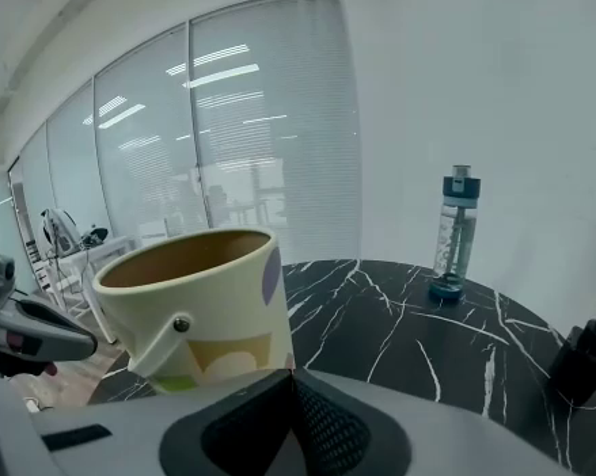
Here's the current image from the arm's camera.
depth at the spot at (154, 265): 0.22 m
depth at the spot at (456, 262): 0.34 m
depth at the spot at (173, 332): 0.11 m
